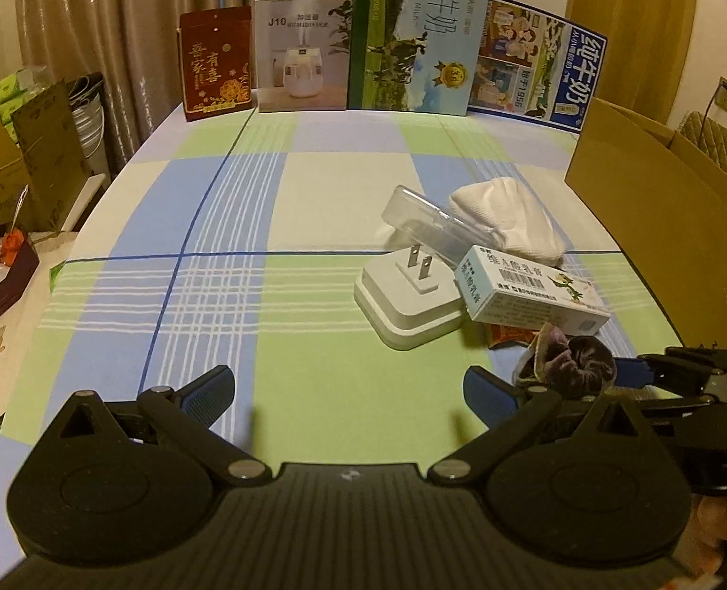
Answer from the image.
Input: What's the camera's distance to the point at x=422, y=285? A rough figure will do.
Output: 22 cm
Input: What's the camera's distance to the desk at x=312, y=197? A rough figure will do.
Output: 32 cm
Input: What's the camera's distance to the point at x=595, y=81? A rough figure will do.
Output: 48 cm
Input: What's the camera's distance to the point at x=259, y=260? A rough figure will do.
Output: 26 cm
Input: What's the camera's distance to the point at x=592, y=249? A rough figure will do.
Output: 31 cm
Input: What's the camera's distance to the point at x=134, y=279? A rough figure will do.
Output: 24 cm
